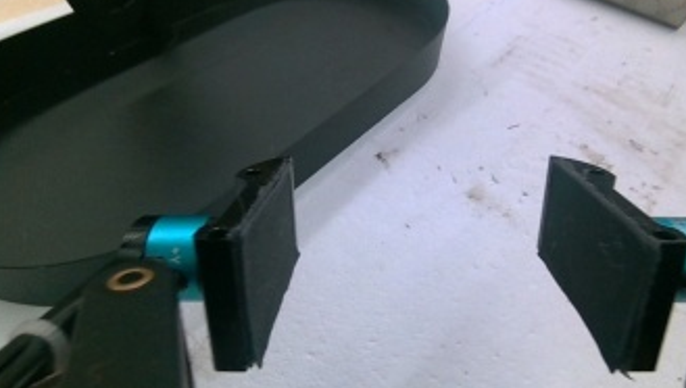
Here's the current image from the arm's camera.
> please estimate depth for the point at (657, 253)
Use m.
The camera is 0.068 m from the point at (657, 253).
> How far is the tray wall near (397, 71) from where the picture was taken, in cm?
23.2 cm, roughly.
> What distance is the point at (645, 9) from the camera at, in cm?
Somewhere near 32.4 cm.
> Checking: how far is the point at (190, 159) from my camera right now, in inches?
It's about 9.0 in away.
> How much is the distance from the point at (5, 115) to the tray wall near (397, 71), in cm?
That's roughly 20.2 cm.
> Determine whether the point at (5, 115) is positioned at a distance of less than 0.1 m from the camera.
no
